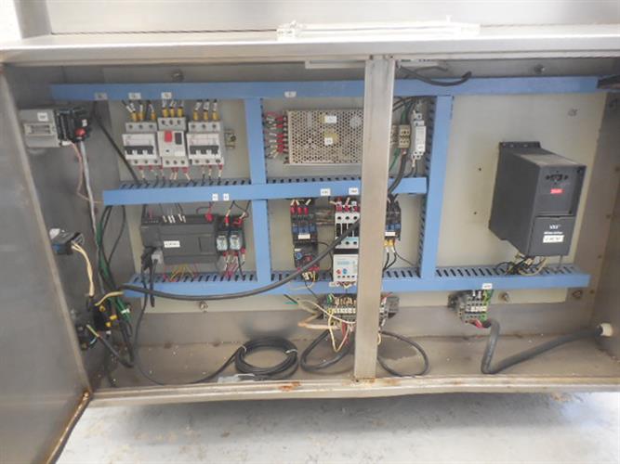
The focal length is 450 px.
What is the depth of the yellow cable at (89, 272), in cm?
69.1
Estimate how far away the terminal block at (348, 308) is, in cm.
87.3
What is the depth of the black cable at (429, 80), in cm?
64.0
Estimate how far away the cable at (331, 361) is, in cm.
87.2
